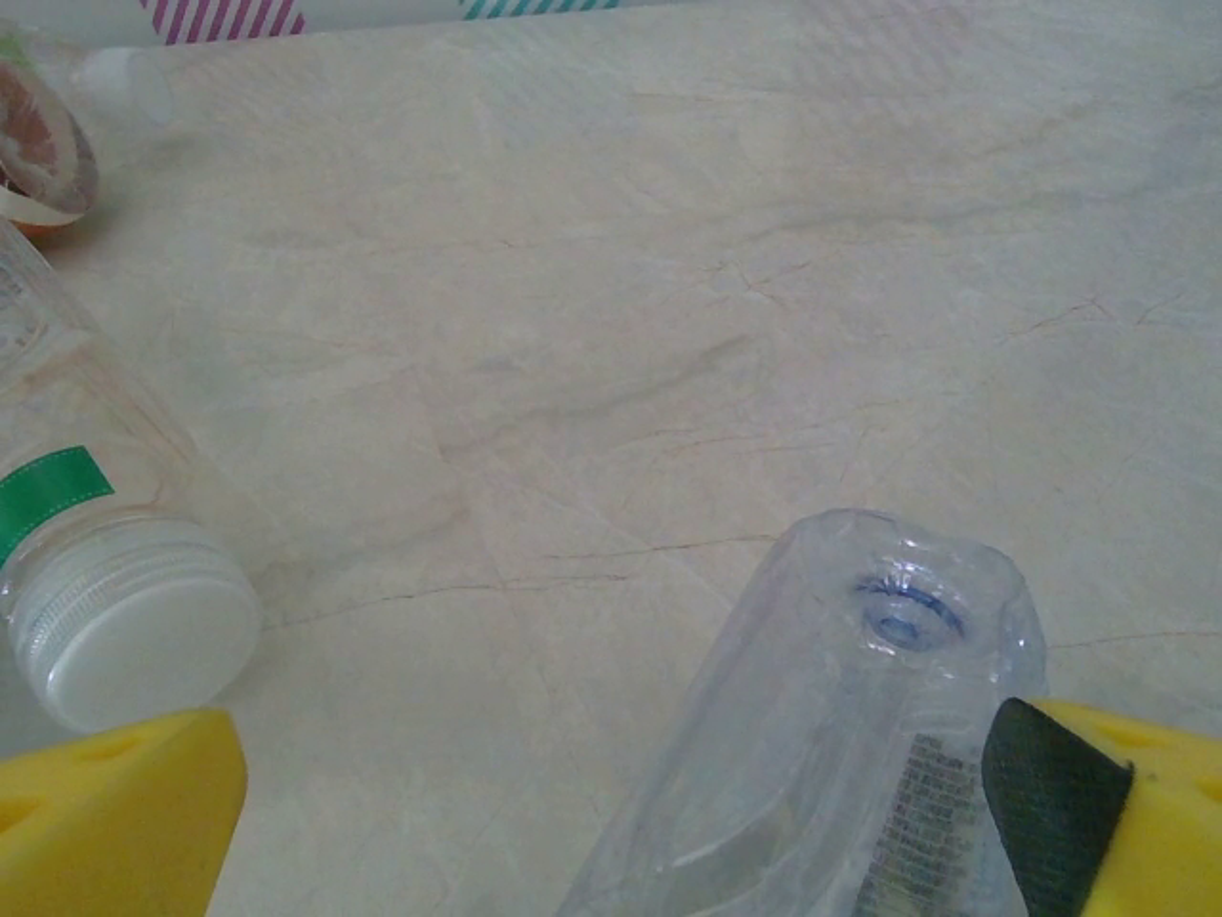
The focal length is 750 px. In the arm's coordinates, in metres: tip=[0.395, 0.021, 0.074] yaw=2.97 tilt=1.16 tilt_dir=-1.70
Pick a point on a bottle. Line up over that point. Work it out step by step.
Bottle: pixel (812, 784)
Spot straight below the gripper: (641, 858)
Gap right in the picture ≈ 0.032 m
Gap up in the picture ≈ 0.012 m
Picture right, in the arm's axes = (cos(yaw), sin(yaw)) = (cos(2.97), sin(2.97)) = (-0.985, 0.171)
Picture up, in the arm's axes = (-sin(yaw), cos(yaw)) = (-0.171, -0.985)
Move = gap right * picture right + gap up * picture up = 0.032 * (-0.985, 0.171) + 0.012 * (-0.171, -0.985) = (-0.034, -0.006) m
Goal = tip + move = (0.395, 0.021) + (-0.034, -0.006) = (0.361, 0.015) m
Length of the move = sqrt((-0.034)^2 + (-0.006)^2) = 0.035 m
Lined up to begin with (within 0.02 m)? 0.035 >= 0.02, so no
